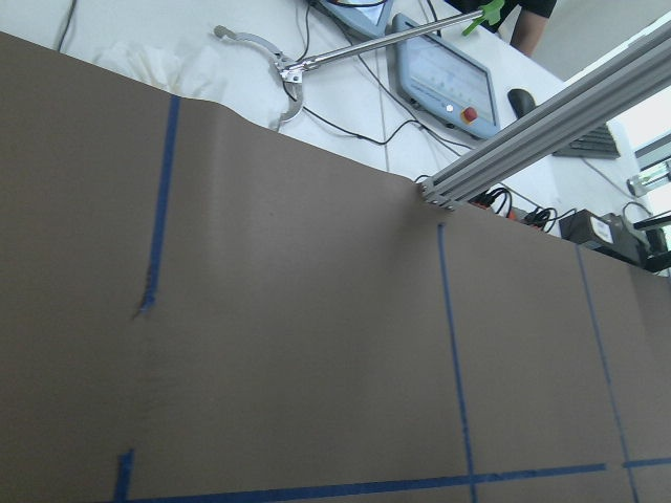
<question>How much distance lies between point (79,430) and point (23,429), point to point?
A. 0.038 metres
B. 0.059 metres</question>
<answer>A</answer>
<question>How much distance lies between point (391,405) and point (331,412), point to point?
A. 0.062 metres
B. 0.040 metres
C. 0.096 metres
D. 0.026 metres</question>
<answer>C</answer>
<question>How much distance lies between point (47,26) and point (406,477), point to point?
A. 0.466 metres
B. 0.680 metres</question>
<answer>B</answer>
<question>Guess how far point (79,430) is from the lens.
A. 0.187 metres
B. 0.376 metres</question>
<answer>B</answer>
<question>What's the camera's distance to point (406,477)?
A. 0.582 metres
B. 1.221 metres
C. 0.278 metres
D. 2.559 metres</question>
<answer>A</answer>
<question>Which one is more distant from the lens: point (43,56) or point (331,412)?
A. point (331,412)
B. point (43,56)</question>
<answer>A</answer>
